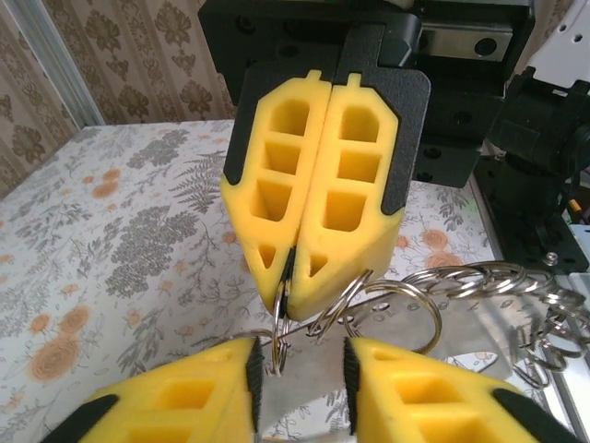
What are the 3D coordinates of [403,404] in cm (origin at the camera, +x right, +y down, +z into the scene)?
(1.8, 3.1, 6.1)

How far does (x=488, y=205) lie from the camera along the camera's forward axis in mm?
424

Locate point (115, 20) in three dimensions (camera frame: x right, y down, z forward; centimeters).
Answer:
(-33.0, -36.3, 64.2)

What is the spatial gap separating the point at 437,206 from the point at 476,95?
0.342m

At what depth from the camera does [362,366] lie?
73mm

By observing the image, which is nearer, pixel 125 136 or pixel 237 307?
pixel 237 307

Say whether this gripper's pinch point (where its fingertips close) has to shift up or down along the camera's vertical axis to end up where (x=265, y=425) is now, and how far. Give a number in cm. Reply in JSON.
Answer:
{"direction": "down", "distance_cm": 12.6}

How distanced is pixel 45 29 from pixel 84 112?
0.517ft

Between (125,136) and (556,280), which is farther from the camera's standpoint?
(125,136)

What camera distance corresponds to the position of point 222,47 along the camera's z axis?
0.405 feet

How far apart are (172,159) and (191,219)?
171 mm

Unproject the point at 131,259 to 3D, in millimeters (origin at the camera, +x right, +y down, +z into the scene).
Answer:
(-203, 46, 434)

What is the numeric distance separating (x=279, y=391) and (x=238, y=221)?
24.6 centimetres

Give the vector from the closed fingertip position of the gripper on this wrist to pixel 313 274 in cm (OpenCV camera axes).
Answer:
(0.2, -2.0, 0.4)

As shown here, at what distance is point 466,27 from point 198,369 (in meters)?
0.118

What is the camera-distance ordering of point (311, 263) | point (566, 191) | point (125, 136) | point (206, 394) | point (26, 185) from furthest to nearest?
1. point (125, 136)
2. point (26, 185)
3. point (566, 191)
4. point (311, 263)
5. point (206, 394)

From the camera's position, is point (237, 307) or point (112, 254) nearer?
point (237, 307)

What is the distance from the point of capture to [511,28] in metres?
0.105

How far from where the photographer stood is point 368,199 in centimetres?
9.2

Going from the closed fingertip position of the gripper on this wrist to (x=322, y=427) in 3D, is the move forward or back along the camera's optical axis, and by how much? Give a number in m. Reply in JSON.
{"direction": "forward", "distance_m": 0.181}

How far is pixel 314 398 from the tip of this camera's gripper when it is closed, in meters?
0.225

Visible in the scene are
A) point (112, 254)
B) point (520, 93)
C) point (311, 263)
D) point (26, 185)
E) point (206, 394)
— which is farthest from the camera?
point (26, 185)

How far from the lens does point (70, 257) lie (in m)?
0.451

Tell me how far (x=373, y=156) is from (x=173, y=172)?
0.525 metres

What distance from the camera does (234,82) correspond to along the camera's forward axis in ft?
0.443

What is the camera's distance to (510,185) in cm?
38.5

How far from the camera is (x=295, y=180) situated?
0.320ft
